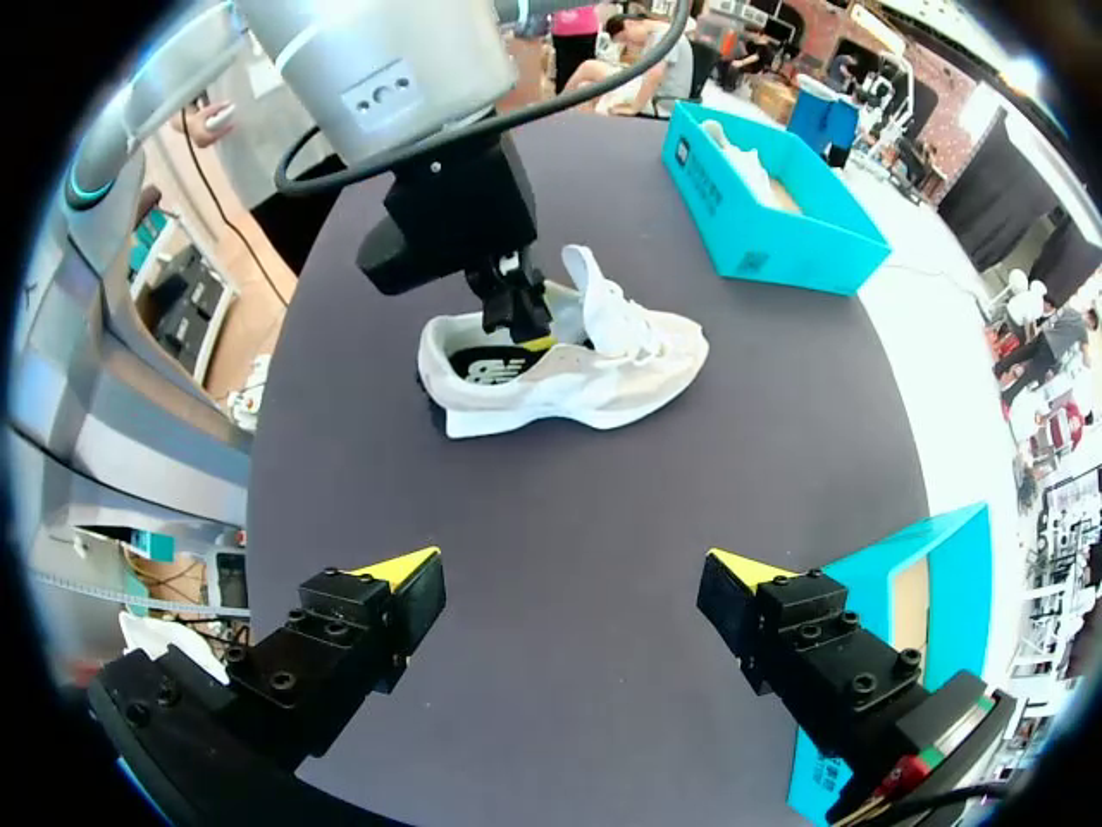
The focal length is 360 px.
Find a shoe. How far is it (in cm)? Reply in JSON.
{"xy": [617, 360], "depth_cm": 30.5}
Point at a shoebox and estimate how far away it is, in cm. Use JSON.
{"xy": [823, 245], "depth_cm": 38.3}
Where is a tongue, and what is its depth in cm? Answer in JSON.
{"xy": [603, 302], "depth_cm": 29.5}
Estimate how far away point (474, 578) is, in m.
0.311
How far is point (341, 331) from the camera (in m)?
0.392
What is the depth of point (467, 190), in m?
0.142
